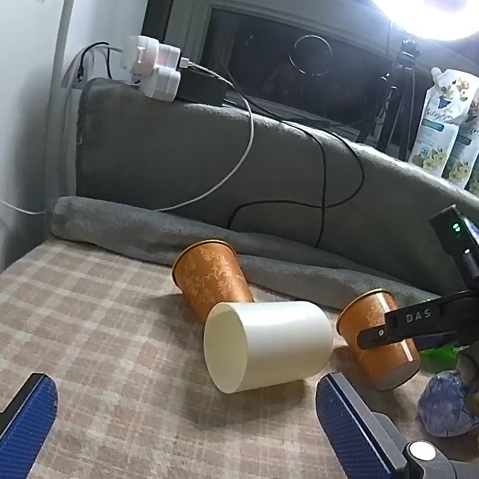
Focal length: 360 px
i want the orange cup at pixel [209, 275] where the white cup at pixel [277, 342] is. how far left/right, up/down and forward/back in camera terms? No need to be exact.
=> Right: 0.05 m, down: 0.05 m and back: 0.07 m.
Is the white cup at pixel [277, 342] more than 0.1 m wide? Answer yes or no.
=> No.
